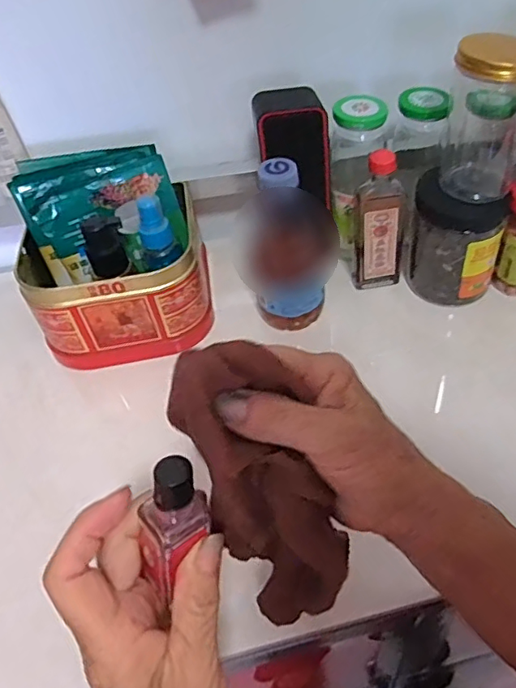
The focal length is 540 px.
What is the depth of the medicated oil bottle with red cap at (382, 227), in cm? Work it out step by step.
Edge pixels: (380, 149), (376, 288)
Actual size ≈ 12.9 cm
Apparent size = √((380 − 376)² + (288 − 149)²) = 139 px
Distance = focal length × actual size / apparent size = 540 × 12.9 / 139 = 50.1 cm
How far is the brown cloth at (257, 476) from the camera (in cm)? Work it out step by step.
Edge pixels: (214, 343), (326, 611)
Actual size ≈ 14.5 cm
Apparent size = √((326 − 214)² + (611 − 343)²) = 290 px
Distance = focal length × actual size / apparent size = 540 × 14.5 / 290 = 27.0 cm
